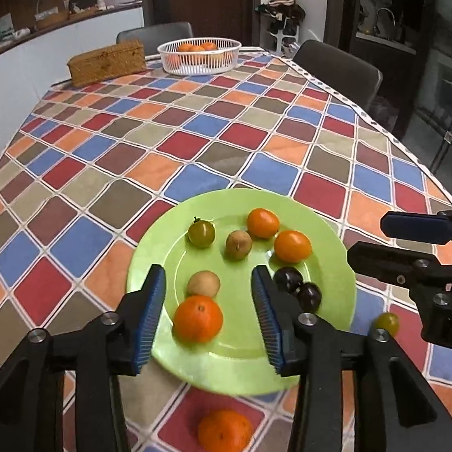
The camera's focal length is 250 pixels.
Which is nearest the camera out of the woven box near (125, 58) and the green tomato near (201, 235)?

The green tomato

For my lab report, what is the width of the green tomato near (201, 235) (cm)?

Around 2.7 cm

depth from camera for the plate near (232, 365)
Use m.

Around 0.174 m

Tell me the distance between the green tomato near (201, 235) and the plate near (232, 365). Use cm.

Around 12.8 cm

